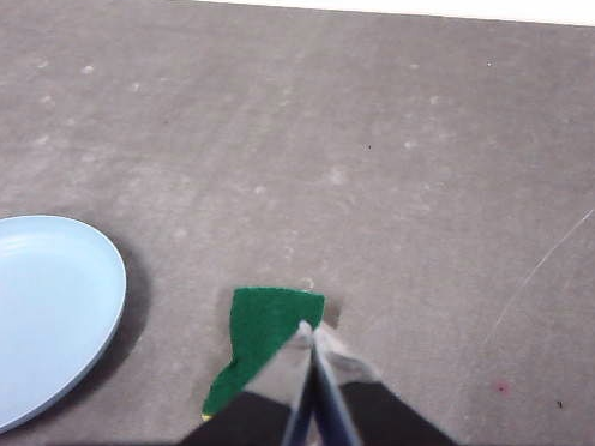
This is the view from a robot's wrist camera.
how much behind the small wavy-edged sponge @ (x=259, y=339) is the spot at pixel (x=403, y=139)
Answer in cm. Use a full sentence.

The front-to-back separation from the small wavy-edged sponge @ (x=259, y=339) back to the spot at pixel (x=403, y=139) is 19.2 centimeters.

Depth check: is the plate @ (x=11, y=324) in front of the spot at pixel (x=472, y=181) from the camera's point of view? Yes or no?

yes

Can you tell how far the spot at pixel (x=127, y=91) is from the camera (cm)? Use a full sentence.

The camera is separated from the spot at pixel (x=127, y=91) by 65.3 centimeters.

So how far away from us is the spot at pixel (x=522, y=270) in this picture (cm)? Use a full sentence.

Relative to the camera, the spot at pixel (x=522, y=270) sits at a depth of 43.1 centimeters.

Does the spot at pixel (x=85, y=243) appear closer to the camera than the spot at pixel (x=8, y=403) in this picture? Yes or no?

no

